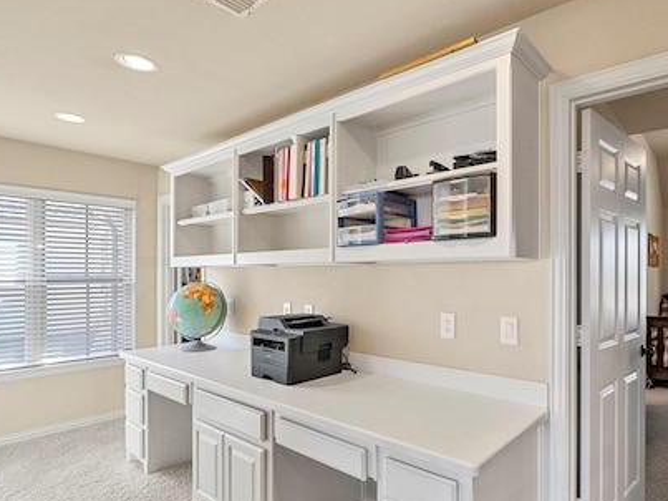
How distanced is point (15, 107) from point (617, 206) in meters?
3.68

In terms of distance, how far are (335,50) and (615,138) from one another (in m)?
1.42

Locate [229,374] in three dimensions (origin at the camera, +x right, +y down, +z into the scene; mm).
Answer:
(-539, 682, 2421)

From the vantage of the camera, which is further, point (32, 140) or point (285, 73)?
point (32, 140)

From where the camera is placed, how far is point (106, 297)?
4.37m

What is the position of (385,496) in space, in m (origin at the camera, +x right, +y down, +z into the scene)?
(0.19, 0.86, 1.42)

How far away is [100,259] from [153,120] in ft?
5.61

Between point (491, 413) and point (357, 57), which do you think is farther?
point (357, 57)

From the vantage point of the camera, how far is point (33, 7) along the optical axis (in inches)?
78.7

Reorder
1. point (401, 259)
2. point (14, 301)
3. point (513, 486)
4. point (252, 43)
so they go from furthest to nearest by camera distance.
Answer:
point (14, 301) → point (252, 43) → point (401, 259) → point (513, 486)

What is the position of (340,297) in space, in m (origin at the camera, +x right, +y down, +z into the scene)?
(0.07, 0.29, 2.58)

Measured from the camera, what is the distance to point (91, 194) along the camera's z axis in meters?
4.27

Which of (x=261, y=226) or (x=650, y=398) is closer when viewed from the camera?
(x=261, y=226)

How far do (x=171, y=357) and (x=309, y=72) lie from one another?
2.01 meters

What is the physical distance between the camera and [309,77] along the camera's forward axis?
246 cm

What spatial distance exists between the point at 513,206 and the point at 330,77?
1.40 m

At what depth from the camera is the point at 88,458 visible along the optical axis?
3.36 meters

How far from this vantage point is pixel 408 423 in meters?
1.52

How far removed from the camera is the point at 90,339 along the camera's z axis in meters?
4.25

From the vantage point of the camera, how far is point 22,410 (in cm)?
382

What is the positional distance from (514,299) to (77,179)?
155 inches

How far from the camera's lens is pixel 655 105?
2176 mm

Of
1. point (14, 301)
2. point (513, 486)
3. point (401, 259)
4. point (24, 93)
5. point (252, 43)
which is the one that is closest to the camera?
point (513, 486)
